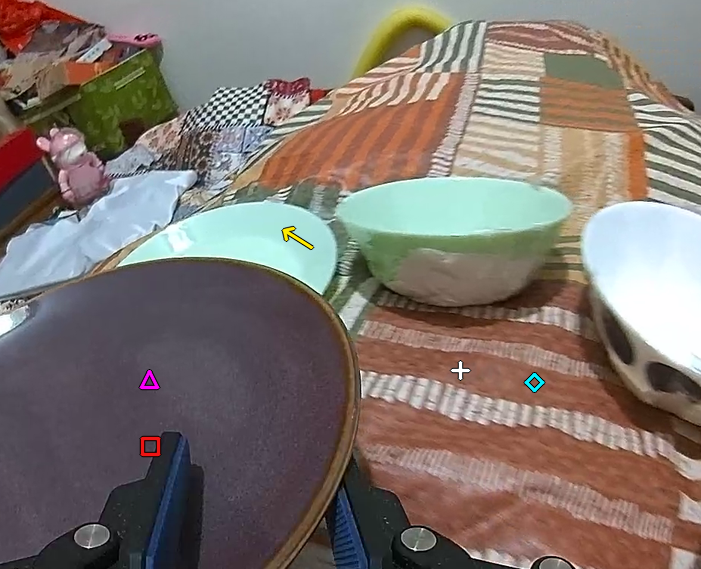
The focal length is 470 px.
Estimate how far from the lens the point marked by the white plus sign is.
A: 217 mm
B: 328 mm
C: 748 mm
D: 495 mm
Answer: A
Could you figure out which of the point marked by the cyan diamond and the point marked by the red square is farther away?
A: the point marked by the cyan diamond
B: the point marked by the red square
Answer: A
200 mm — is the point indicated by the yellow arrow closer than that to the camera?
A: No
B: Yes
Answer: A
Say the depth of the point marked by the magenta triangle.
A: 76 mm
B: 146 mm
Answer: B
